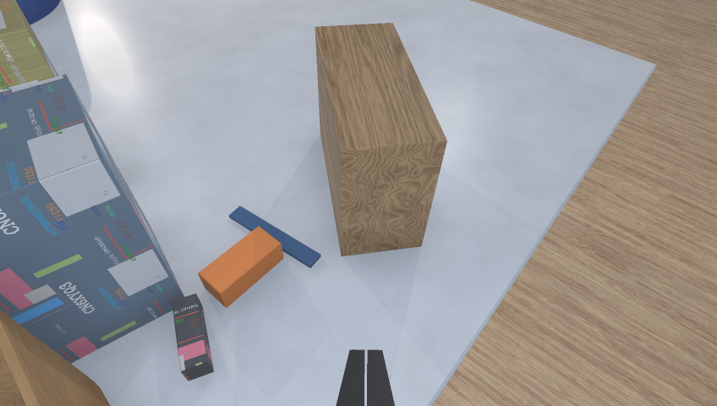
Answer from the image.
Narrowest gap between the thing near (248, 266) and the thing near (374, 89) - 1.8 in
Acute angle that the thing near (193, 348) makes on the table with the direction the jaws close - 67 deg
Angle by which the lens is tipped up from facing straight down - 41 deg
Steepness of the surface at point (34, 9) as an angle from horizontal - 88 deg
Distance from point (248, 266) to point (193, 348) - 2.6 in
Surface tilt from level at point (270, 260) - 90 deg
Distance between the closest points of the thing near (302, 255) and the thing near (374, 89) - 0.6 in
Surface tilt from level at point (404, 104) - 0 deg
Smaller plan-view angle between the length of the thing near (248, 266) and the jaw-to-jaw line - 51 deg
